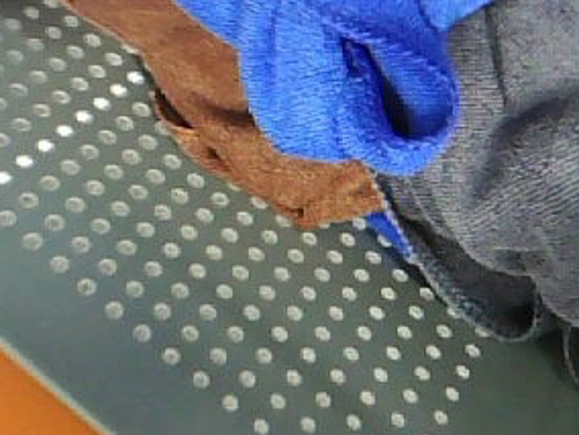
What's the camera's distance to the brown cloth at x=217, y=99? (Unit: millimetres) Answer: Approximately 331 mm.
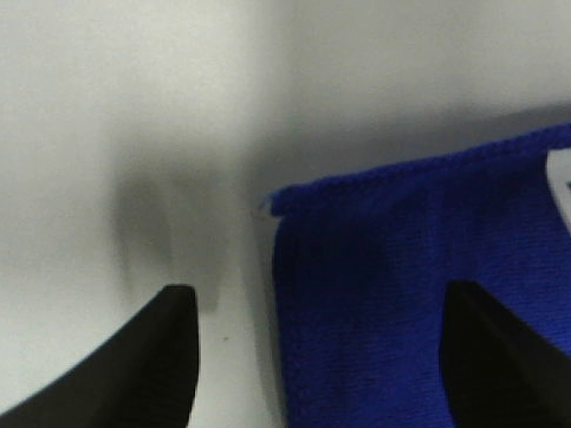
What's the camera's distance to pixel x=395, y=47? (Unit: millimetres) Answer: Approximately 126 mm.
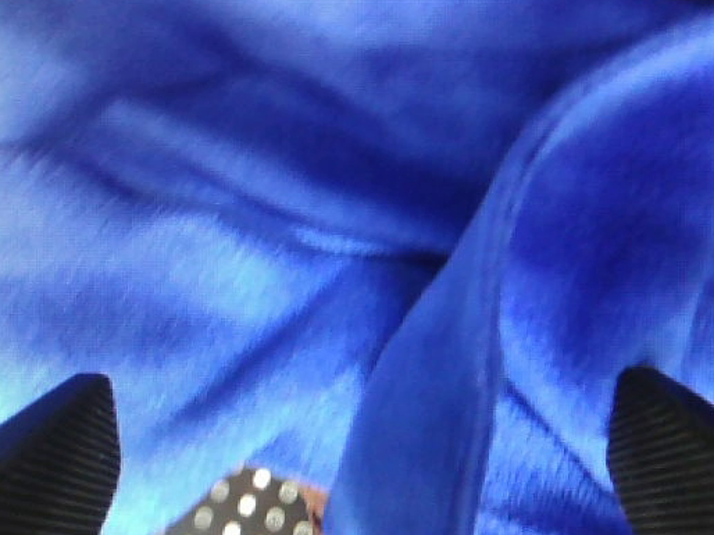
What's the camera's distance to pixel x=27, y=428? (Unit: millimetres) Answer: Approximately 96 mm.
